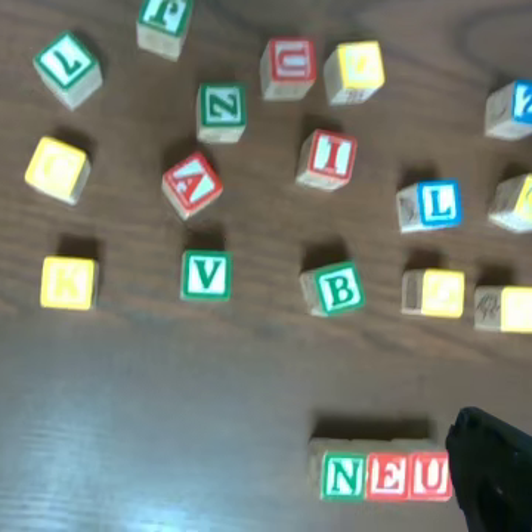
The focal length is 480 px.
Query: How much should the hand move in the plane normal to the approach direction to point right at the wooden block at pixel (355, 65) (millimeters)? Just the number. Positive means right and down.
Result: [97, -52]
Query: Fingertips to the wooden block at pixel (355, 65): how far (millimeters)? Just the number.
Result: 301
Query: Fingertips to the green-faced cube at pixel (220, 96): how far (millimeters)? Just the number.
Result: 261
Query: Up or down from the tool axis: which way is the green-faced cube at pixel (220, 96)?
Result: up
